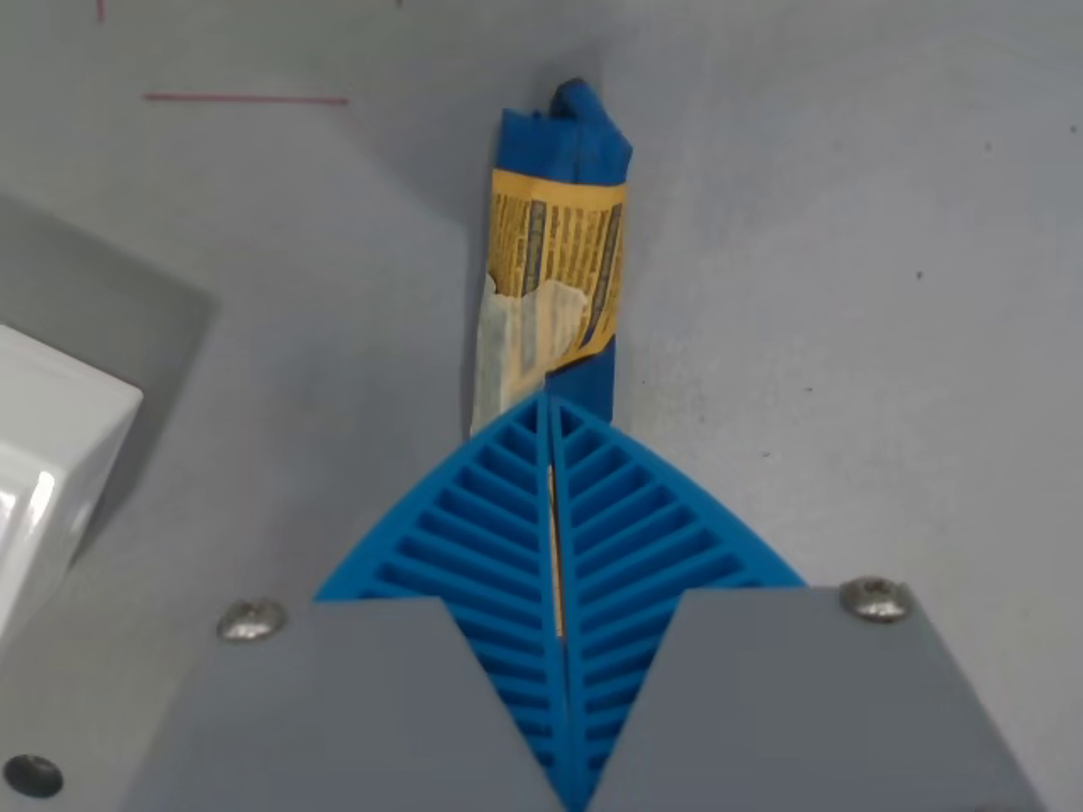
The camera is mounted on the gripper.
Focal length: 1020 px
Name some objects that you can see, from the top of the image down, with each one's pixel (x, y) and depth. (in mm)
blue folded packet: [576, 141]; 208 mm
white plastic box: [65, 422]; 237 mm

